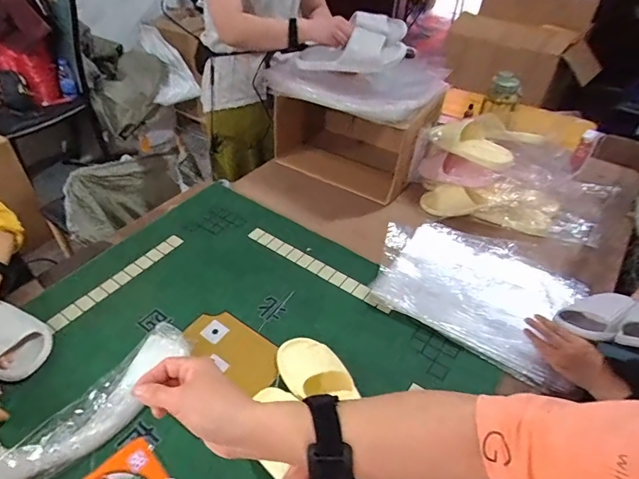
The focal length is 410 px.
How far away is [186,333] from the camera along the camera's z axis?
81.5cm

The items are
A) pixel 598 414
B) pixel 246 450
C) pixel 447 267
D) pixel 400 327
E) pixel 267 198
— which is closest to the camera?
pixel 598 414

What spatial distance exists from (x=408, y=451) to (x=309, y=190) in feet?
3.36

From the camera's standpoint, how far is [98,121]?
2.33 m

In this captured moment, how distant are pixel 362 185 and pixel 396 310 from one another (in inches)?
19.40

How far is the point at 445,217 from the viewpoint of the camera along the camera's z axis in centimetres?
111.2

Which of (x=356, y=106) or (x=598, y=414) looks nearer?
(x=598, y=414)

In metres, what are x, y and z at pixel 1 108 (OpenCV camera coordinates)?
(-1.641, -0.680, 2.045)

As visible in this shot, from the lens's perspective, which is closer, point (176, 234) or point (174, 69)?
point (176, 234)

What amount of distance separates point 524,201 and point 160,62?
7.136 feet

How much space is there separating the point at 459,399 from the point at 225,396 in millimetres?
195

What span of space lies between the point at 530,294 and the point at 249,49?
0.96 metres

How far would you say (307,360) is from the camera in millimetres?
771

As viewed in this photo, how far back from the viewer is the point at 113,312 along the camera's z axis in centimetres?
89.4

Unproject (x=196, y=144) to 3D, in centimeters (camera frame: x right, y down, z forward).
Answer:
(-74.5, -57.7, 246.6)

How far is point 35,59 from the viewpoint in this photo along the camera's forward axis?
2.02 meters

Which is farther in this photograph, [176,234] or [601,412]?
[176,234]

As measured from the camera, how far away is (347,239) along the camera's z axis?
1.02m

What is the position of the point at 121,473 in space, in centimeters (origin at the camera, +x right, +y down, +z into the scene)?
(-30.3, 35.8, 61.7)

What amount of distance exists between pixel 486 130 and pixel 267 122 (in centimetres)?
67.7

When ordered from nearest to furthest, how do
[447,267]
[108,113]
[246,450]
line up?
[246,450]
[447,267]
[108,113]

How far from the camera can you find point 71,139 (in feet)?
8.02

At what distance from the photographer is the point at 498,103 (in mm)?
1427
